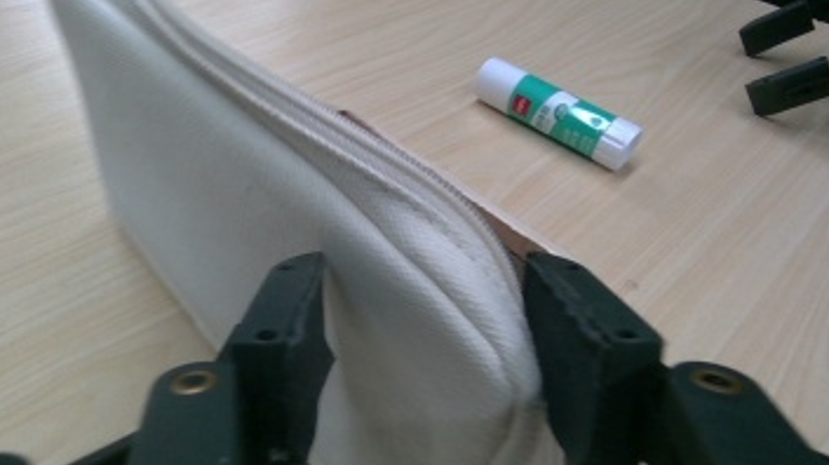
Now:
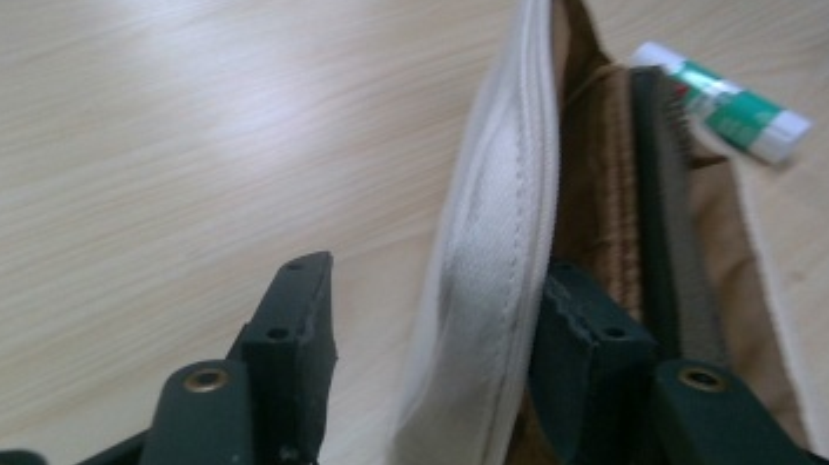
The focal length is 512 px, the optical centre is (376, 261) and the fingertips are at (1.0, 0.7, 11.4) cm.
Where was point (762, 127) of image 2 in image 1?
[598, 136]
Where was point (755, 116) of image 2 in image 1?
[590, 125]
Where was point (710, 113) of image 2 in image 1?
[552, 126]
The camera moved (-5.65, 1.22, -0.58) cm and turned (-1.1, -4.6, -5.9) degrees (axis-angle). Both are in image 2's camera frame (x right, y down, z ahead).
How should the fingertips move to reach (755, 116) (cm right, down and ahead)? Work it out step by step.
In image 1: (590, 125)
Lens distortion: small
Corrected for the turn = (590, 125) rotated by (1.1, 4.6, 5.9) degrees = (655, 135)
Shift in x = 655 - 755 = -100 px
Pixels from centre = 655 - 376 = 279 px
Depth = (focal length * move right - pixels from centre * move ahead) / shift = (512 * (-5.65) - 279 * (-0.58)) / (-100) = (-2892.8 - (-161.82)) / (-100) = -2730.98 / (-100) = 27.3 cm
Right of the camera ≈ 20.5 cm
Down from the camera ≈ -7.8 cm
Offset = (right, down, depth) - fingertips = (20.5, -7.8, 27.3) - (1.0, 0.7, 11.4) = (19.5, -8.5, 15.9) cm
Would closing now pinch that exact spot? no
